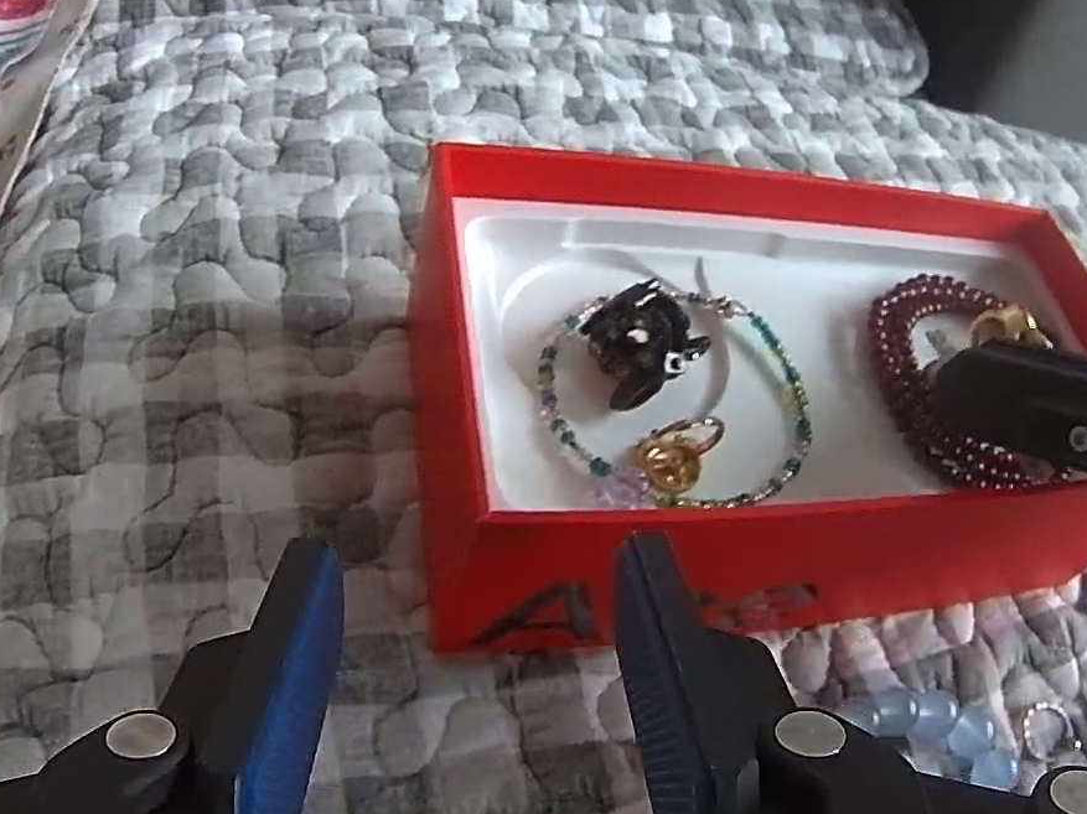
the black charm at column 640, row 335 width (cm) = 2.1
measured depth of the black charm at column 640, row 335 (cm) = 18.3
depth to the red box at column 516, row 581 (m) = 0.154
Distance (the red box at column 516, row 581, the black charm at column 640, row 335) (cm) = 5.7
